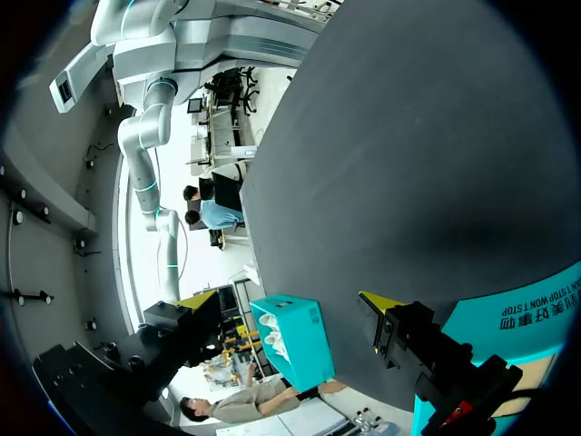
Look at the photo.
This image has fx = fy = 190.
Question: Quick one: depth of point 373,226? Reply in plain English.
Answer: Looks like 33 centimetres.

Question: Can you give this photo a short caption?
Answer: A robot gripper reaches over a dark grey surface with teal boxes in a busy lab.

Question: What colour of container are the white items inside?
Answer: a teal one

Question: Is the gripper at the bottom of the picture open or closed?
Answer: The gripper is open, with its two jaws spread apart.

